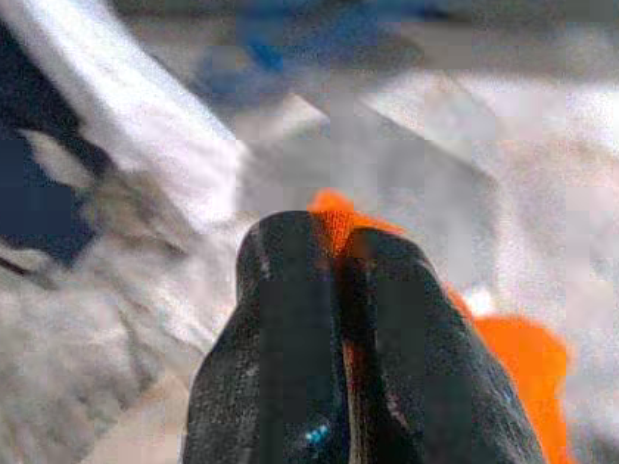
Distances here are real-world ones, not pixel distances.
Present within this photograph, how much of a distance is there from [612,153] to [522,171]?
0.445 ft

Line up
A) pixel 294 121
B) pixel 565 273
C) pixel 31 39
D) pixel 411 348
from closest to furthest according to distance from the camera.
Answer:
pixel 411 348 → pixel 31 39 → pixel 565 273 → pixel 294 121

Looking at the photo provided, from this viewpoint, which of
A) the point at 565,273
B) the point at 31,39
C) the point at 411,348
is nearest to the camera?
the point at 411,348

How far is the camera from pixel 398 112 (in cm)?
106.9

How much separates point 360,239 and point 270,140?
1.060m

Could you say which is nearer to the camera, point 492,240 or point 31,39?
point 31,39

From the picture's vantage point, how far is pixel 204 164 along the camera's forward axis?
873mm

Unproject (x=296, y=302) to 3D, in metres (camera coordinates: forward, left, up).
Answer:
(0.069, 0.002, -0.008)

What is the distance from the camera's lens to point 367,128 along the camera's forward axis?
42.21 inches

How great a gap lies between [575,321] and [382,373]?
0.859 meters

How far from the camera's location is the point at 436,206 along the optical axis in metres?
0.961

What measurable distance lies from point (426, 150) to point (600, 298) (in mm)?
355

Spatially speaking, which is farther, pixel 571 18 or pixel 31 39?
pixel 571 18

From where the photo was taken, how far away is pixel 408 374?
0.061 meters

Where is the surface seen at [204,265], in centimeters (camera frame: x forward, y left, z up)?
(104.0, 18.7, -5.9)

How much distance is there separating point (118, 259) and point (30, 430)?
0.327 meters

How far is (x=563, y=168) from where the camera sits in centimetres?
93.7

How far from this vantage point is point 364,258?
0.081 m

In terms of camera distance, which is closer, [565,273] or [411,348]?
[411,348]

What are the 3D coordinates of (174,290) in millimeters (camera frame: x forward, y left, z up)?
(1034, 238, -103)

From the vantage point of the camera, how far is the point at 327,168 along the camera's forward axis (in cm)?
105.5

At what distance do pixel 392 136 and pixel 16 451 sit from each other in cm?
83.4

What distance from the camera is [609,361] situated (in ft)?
2.630
